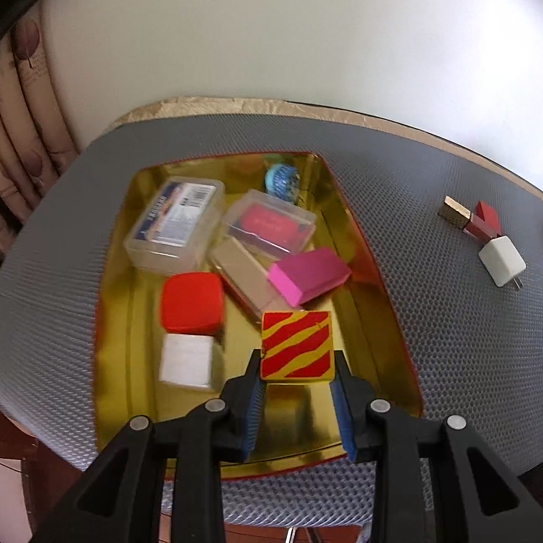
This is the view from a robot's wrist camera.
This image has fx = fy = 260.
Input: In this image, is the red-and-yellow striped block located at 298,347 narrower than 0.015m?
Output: nope
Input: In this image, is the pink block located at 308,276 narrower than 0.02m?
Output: nope
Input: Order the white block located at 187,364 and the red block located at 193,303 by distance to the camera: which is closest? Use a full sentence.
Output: Between the red block located at 193,303 and the white block located at 187,364, the nearer to the camera turns out to be the white block.
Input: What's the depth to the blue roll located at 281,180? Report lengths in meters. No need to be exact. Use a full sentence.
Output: The estimated depth of the blue roll located at 281,180 from the camera is 0.20m.
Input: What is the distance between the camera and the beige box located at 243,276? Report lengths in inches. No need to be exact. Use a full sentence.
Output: The estimated depth of the beige box located at 243,276 from the camera is 7in.
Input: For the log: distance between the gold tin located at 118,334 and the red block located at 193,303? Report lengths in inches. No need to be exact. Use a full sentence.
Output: The estimated distance from the red block located at 193,303 to the gold tin located at 118,334 is 2in.
